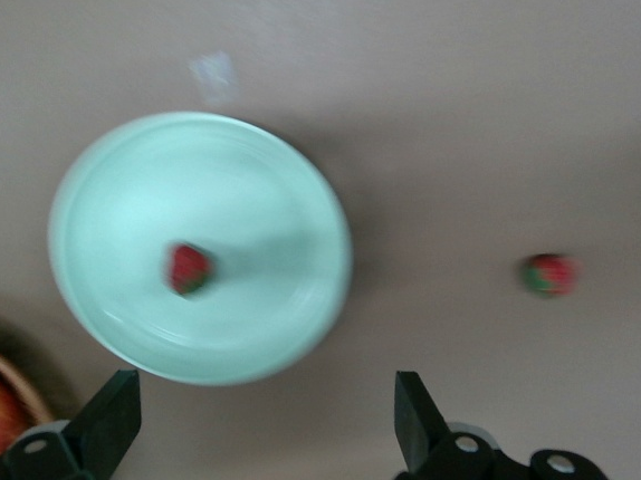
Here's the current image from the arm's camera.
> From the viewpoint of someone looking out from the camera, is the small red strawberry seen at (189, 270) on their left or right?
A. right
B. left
B. left
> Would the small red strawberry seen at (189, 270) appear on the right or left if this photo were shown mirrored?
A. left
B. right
B. right
